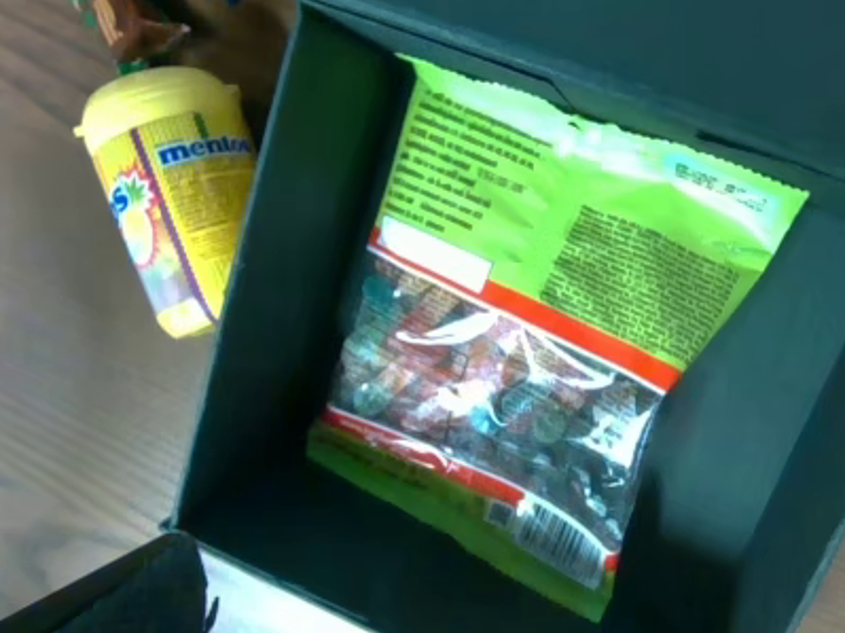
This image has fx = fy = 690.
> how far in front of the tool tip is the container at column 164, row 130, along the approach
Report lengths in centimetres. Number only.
17.3
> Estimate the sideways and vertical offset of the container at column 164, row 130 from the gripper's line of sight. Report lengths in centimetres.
left 12.8, then up 3.7
